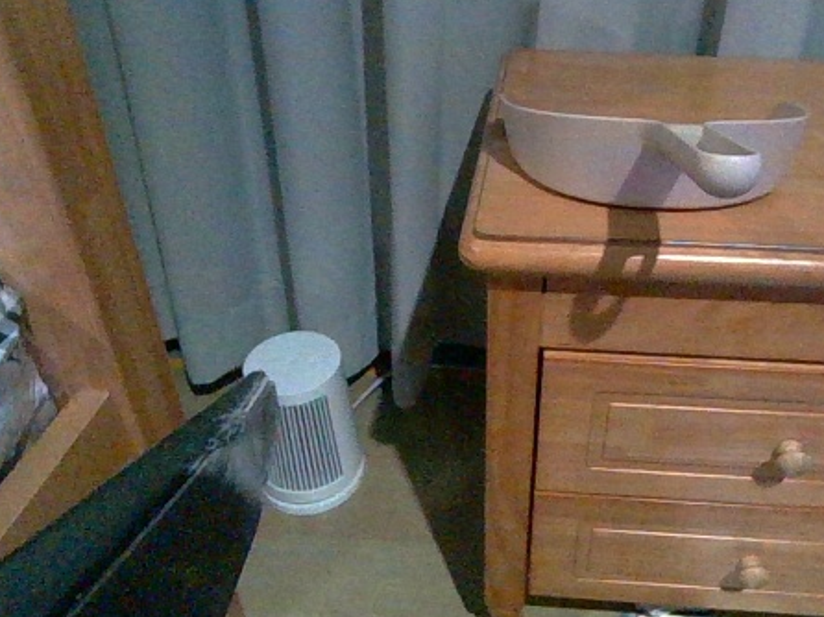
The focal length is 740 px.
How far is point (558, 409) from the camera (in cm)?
53.6
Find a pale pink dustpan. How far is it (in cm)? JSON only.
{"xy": [621, 161], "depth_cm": 46.0}
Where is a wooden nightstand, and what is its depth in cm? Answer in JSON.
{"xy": [686, 359], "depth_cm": 50.7}
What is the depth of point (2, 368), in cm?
41.5
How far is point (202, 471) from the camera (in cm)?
8.1
